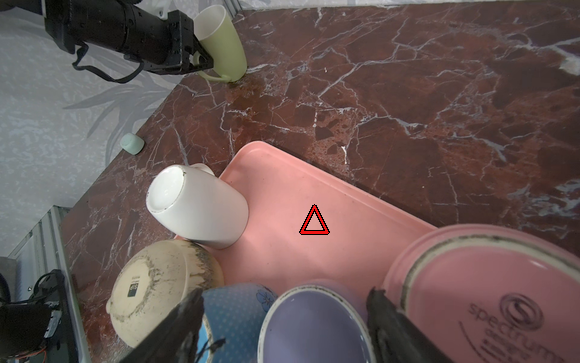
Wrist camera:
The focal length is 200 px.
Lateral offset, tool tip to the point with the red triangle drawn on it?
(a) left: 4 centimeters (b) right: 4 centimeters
(b) right: 4 centimeters
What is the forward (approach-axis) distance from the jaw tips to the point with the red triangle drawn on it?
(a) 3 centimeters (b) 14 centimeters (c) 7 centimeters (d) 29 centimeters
(b) 14 centimeters
